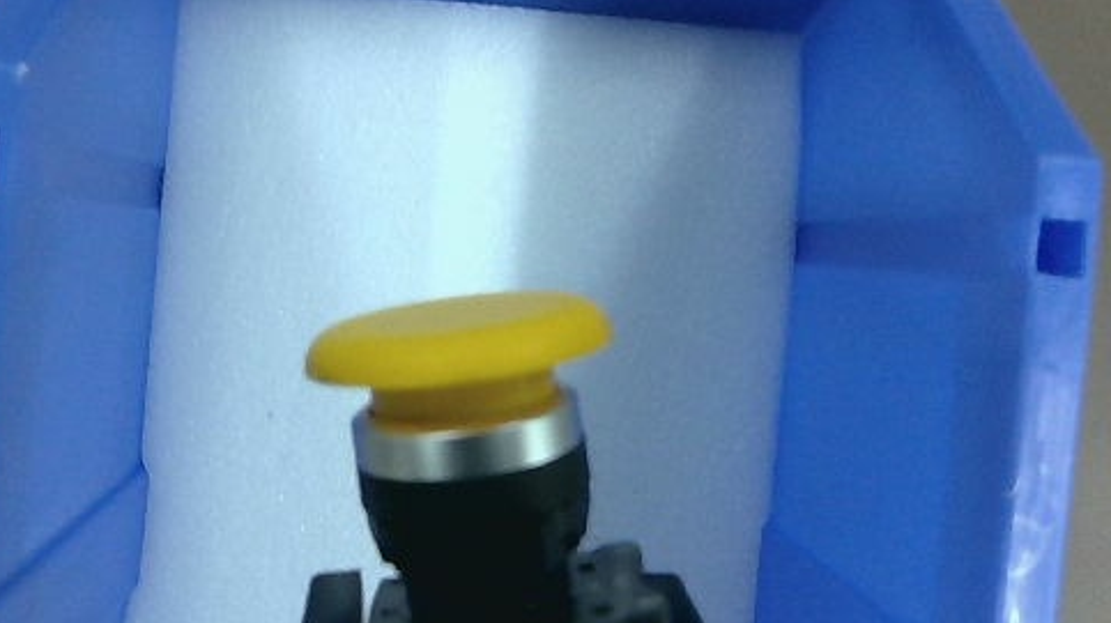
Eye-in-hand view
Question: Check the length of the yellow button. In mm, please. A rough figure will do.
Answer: Approximately 40 mm

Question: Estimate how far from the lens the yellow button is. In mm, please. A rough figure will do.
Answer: Approximately 134 mm

